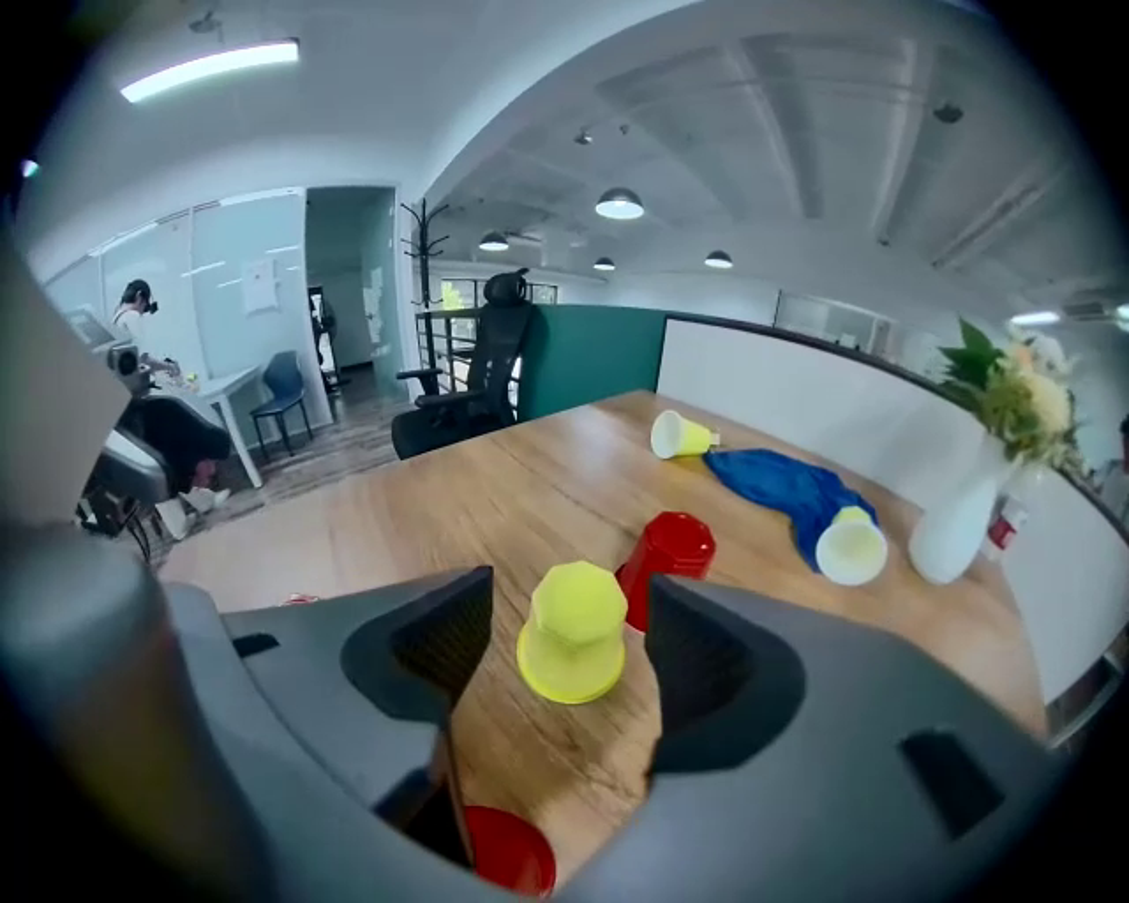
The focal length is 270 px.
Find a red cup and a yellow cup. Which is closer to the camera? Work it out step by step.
Red cup: pixel (676, 544), depth ≈ 15.7 cm
Yellow cup: pixel (676, 438), depth ≈ 37.3 cm
Compare the depths: 15.7 < 37.3
Closer to the camera: red cup
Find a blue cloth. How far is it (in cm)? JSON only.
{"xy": [808, 494], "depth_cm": 29.3}
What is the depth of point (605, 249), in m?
5.180
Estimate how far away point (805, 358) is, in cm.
41.4
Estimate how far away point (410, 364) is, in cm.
257.3
